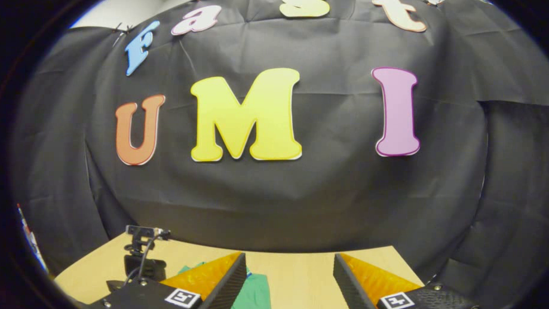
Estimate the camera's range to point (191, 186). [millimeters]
578 mm
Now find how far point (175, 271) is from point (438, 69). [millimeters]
1183 mm
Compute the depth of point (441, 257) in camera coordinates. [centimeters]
45.0 cm
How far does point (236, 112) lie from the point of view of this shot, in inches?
21.9 in
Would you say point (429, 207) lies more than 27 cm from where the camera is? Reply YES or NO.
YES
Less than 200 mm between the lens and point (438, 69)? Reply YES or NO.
NO
